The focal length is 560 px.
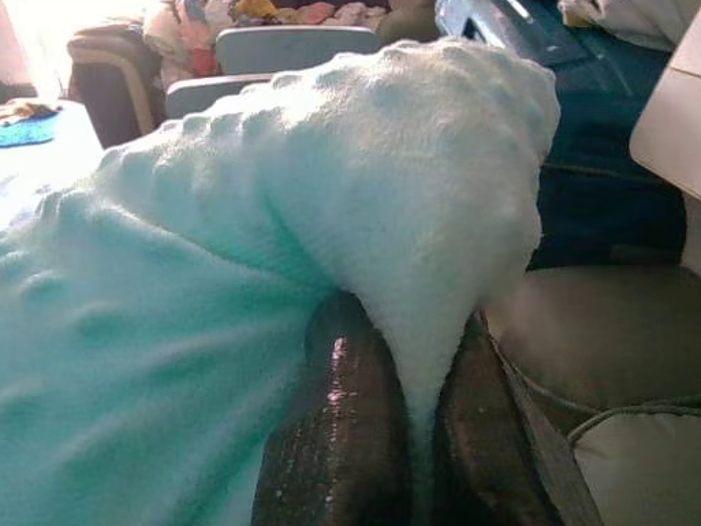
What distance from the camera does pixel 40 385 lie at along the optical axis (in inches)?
3.66

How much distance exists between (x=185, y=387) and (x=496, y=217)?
0.057 metres

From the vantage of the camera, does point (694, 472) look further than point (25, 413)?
Yes

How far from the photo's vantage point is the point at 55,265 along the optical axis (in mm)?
120

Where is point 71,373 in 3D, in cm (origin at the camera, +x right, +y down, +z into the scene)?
(-4.8, 1.9, 9.4)

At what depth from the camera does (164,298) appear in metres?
0.104

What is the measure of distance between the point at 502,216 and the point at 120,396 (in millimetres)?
66

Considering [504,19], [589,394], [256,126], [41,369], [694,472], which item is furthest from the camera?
[504,19]

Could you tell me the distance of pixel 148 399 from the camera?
89 millimetres

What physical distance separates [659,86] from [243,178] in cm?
57.8

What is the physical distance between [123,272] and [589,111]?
0.614m

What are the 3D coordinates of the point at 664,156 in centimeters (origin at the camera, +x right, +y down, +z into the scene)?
(30.3, -10.3, 53.7)

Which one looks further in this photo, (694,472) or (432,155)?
(694,472)

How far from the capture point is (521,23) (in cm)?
78.4

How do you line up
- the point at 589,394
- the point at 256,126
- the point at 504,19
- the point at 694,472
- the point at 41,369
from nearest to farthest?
the point at 41,369
the point at 256,126
the point at 694,472
the point at 589,394
the point at 504,19

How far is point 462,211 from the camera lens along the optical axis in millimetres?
77

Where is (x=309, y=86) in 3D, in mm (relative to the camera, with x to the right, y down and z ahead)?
(-9, -39, 122)

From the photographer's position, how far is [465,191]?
8.0cm

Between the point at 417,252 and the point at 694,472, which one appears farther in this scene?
the point at 694,472

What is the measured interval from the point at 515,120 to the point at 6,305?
11.6cm

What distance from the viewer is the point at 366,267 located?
7.9 centimetres

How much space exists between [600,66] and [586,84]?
46 mm

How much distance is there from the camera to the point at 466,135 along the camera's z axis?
0.092 metres
